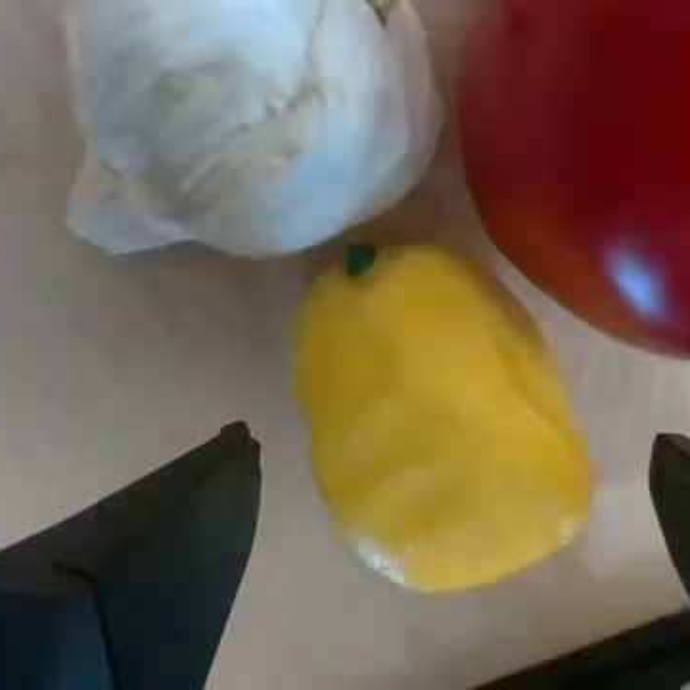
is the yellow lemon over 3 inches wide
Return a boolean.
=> False
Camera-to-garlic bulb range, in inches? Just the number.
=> 2.6
